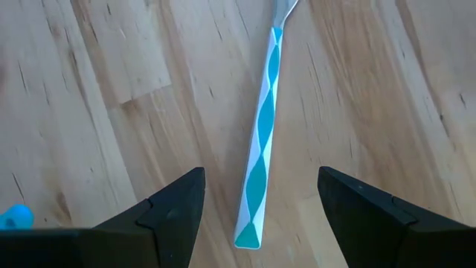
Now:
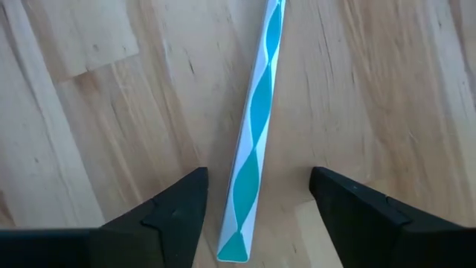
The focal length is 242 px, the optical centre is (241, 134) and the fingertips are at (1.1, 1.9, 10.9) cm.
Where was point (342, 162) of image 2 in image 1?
[335, 164]
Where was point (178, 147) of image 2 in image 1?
[201, 155]
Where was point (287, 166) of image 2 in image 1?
[290, 169]
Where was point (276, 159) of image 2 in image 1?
[282, 164]
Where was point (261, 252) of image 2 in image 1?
[270, 240]
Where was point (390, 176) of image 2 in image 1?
[375, 174]
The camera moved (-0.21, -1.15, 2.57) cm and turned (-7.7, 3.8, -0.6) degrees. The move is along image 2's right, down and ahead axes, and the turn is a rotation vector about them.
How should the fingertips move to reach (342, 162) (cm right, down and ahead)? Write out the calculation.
In image 1: (335, 164)
Lens distortion: small
With the camera's turn undone = (335, 164) rotated by (7.7, -3.8, 0.6) degrees = (316, 132)
Parallax in y = 132 - 162 = -30 px
Pixels from centre = 132 - 134 = -2 px
Depth = (focal length · move down - pixels from centre · move ahead) / parallax = (242 · (-1.15) - (-2) · 2.57) / (-30) = (-278.3 - (-5.14)) / (-30) = -273.16 / (-30) = 9.1 cm
Right of the camera = (x - centre x) · depth / focal length = (342 - 241) · 9.1 / 242 = 3.8 cm
Down from the camera = (y - centre y) · depth / focal length = (162 - 134) · 9.1 / 242 = 1.1 cm
Offset = (right, down, depth) - fingertips = (3.8, 1.1, 9.1) - (1.1, 1.9, 10.9) = (2.7, -0.8, -1.8) cm
Between the fingers? maybe
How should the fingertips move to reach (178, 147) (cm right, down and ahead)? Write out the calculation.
In image 1: (201, 155)
Lens distortion: small
With the camera's turn undone = (201, 155) rotated by (7.7, -3.8, 0.6) degrees = (184, 122)
Parallax in y = 122 - 147 = -25 px
Pixels from centre = 122 - 134 = -12 px
Depth = (focal length · move down - pixels from centre · move ahead) / parallax = (242 · (-1.15) - (-12) · 2.57) / (-25) = (-278.3 - (-30.84)) / (-25) = -247.46 / (-25) = 9.9 cm
Right of the camera = (x - centre x) · depth / focal length = (178 - 241) · 9.9 / 242 = -2.6 cm
Down from the camera = (y - centre y) · depth / focal length = (147 - 134) · 9.9 / 242 = 0.5 cm
Offset = (right, down, depth) - fingertips = (-2.6, 0.5, 9.9) - (1.1, 1.9, 10.9) = (-3.7, -1.4, -1.0) cm
Between the fingers? maybe
